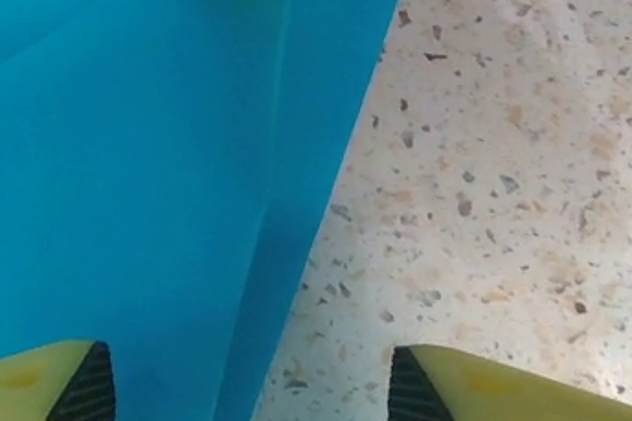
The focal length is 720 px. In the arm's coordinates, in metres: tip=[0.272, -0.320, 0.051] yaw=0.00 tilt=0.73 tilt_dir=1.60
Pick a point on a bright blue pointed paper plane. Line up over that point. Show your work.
Bright blue pointed paper plane: at (129, 155)
Going straight down, the gripper lands at: (259, 355)
Gap right in the image ≈ -0.021 m
Gap up in the image ≈ 0.033 m
Image right, in the arm's axes = (cos(yaw), sin(yaw)) = (cos(0.00), sin(0.00)) = (1.000, 0.000)
Image up, in the arm's axes = (-sin(yaw), cos(yaw)) = (0.000, 1.000)
Move = gap right × image right + gap up × image up = -0.021 × (1.000, 0.000) + 0.033 × (0.000, 1.000) = (-0.021, 0.033) m
Goal = tip + move = (0.272, -0.320) + (-0.021, 0.033) = (0.251, -0.287) m
Length of the move = √((-0.021)² + 0.033²) = 0.039 m
Lined up to begin with (within 0.02 m)? 0.039 ≥ 0.02, so no
